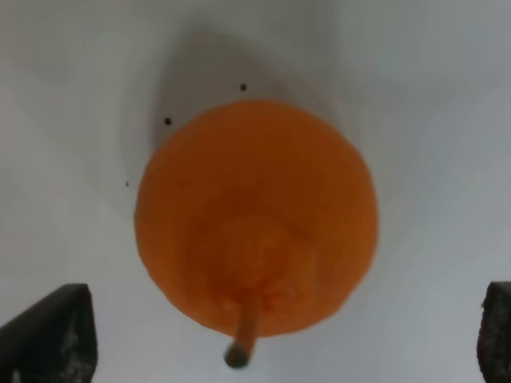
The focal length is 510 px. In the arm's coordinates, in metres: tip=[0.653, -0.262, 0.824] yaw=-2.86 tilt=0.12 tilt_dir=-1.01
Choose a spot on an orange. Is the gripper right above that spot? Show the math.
Orange: pixel (257, 217)
Spot straight below the gripper: (286, 286)
Offset right in the image ≈ -0.009 m
Offset up in the image ≈ 0.016 m
Image right, in the arm's axes = (cos(yaw), sin(yaw)) = (cos(-2.86), sin(-2.86)) = (-0.961, -0.278)
Image up, in the arm's axes = (-sin(yaw), cos(yaw)) = (0.278, -0.961)
Move = offset right × image right + offset up × image up = -0.009 × (-0.961, -0.278) + 0.016 × (0.278, -0.961) = (0.013, -0.013) m
New position = tip + move = (0.653, -0.262) + (0.013, -0.013) = (0.666, -0.275) m
Length of the move = √(0.013² + (-0.013)²) = 0.018 m
Lined up (within 0.02 m)? 0.018 < 0.02, so yes
